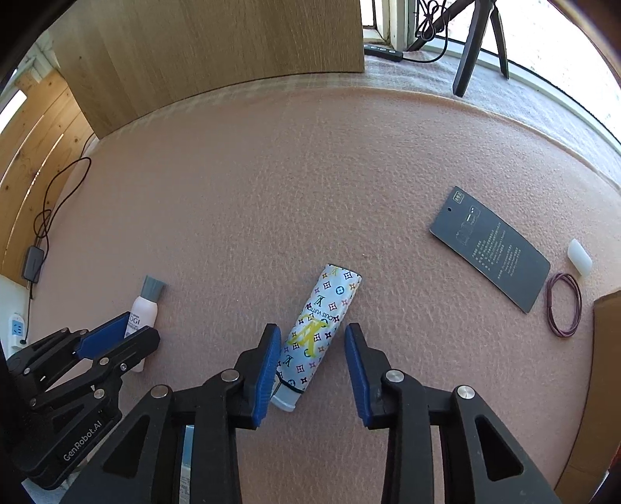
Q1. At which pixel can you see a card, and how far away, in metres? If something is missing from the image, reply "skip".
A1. <491, 248>, 0.12 metres

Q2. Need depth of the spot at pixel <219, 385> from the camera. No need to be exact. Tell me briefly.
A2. Looks like 0.07 metres.

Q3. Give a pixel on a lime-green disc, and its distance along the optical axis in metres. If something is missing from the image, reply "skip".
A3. skip

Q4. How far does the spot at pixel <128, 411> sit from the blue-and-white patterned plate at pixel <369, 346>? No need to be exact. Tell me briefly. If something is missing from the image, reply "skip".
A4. skip

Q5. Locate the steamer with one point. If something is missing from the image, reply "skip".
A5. skip

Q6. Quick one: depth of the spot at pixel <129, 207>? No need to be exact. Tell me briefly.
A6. The camera is 0.19 metres from the spot at pixel <129, 207>.

